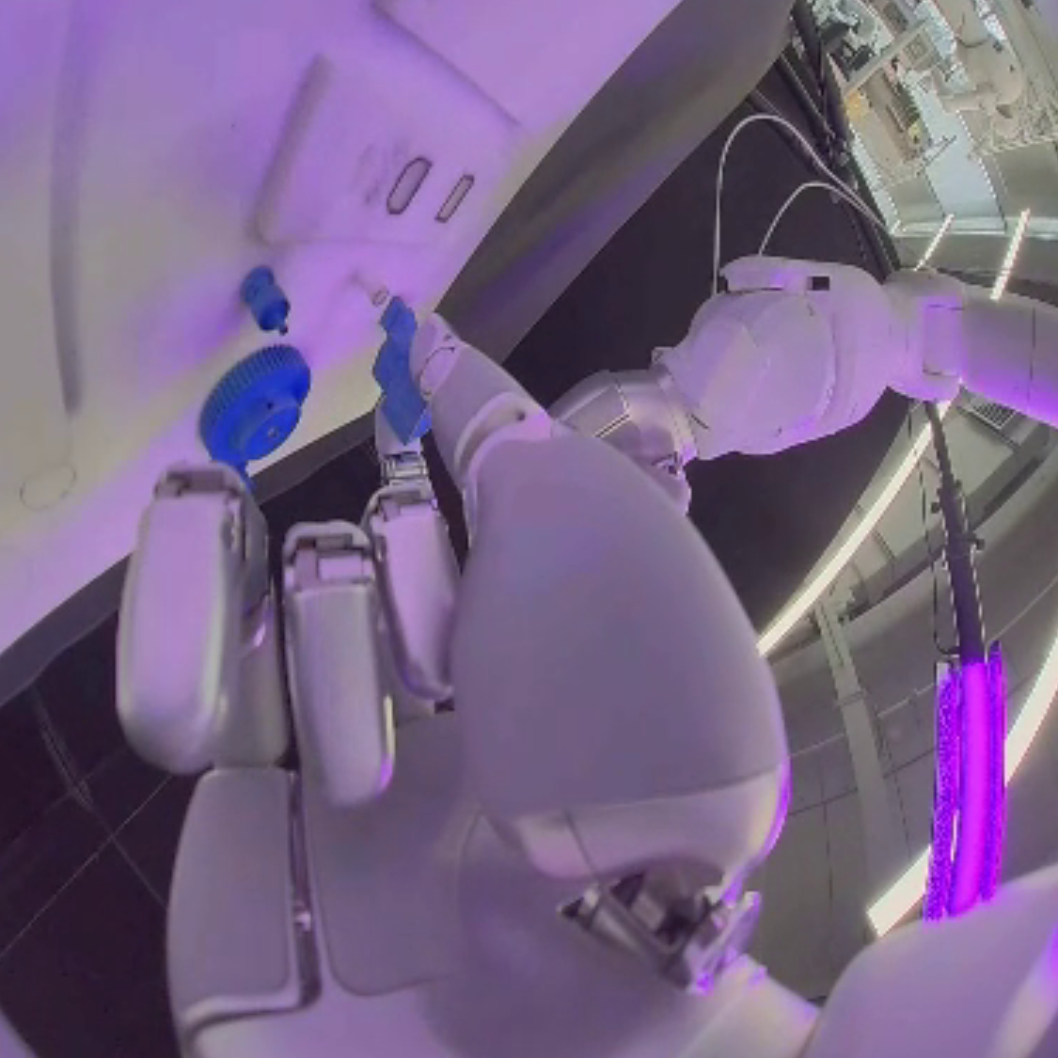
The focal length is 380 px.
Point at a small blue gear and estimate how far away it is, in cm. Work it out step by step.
Location: (255, 410)
Edge pixels: (208, 454), (304, 358)
Size in the image = √((304 − 208)² + (454 − 358)²) = 136 px
True size ≈ 5.9 cm
Depth = focal length × true size ÷ size in the image = 380 × 5.9 ÷ 136 = 16.5 cm
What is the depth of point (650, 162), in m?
0.360
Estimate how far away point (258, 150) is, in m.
0.079
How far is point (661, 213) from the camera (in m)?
0.545
